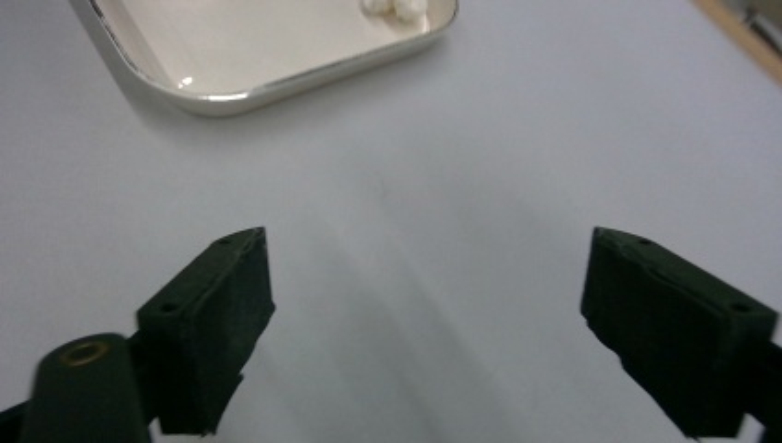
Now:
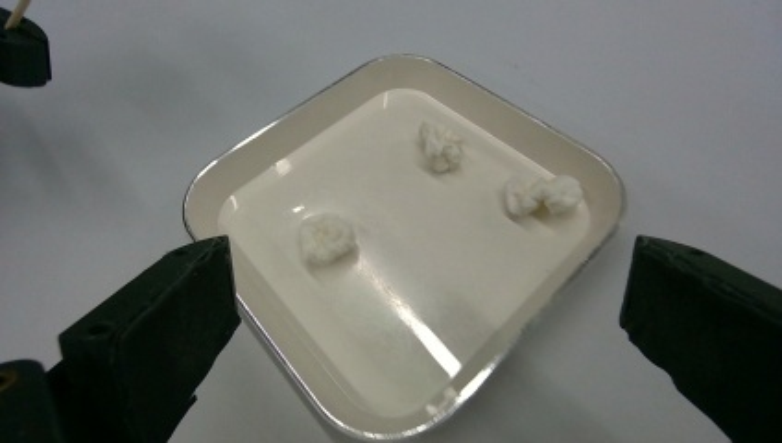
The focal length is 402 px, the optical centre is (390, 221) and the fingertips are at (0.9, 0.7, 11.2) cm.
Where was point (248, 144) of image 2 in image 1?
out of view
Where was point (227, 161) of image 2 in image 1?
out of view
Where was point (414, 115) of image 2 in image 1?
out of view
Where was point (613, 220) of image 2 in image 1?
[435, 28]
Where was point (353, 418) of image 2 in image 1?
[150, 75]
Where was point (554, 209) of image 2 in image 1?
[398, 10]
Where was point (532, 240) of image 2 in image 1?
[369, 32]
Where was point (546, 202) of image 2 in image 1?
[394, 2]
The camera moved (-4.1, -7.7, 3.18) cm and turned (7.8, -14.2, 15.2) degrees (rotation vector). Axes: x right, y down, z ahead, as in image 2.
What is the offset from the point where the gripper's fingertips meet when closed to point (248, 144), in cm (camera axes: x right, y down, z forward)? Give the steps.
Match in image 1: out of view, so can't triangulate
Depth by eye ≈ 19.4 cm
Right of the camera = (x - centre x) * depth / focal length = (248 - 390) * 19.4 / 402 = -6.9 cm
Down from the camera = (y - centre y) * depth / focal length = (144 - 221) * 19.4 / 402 = -3.7 cm
From the fingertips = (right, down, depth) - fingertips = (-6.9, -3.7, 19.4) - (0.9, 0.7, 11.2) = (-7.8, -4.4, 8.2) cm
Between the fingers? no
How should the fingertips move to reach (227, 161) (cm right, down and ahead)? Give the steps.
Match in image 1: out of view, so can't triangulate
Depth by eye ≈ 19.1 cm
Right of the camera = (x - centre x) * depth / focal length = (227 - 390) * 19.1 / 402 = -7.7 cm
Down from the camera = (y - centre y) * depth / focal length = (161 - 221) * 19.1 / 402 = -2.9 cm
From the fingertips = (right, down, depth) - fingertips = (-7.7, -2.9, 19.1) - (0.9, 0.7, 11.2) = (-8.6, -3.6, 7.9) cm
Between the fingers? no
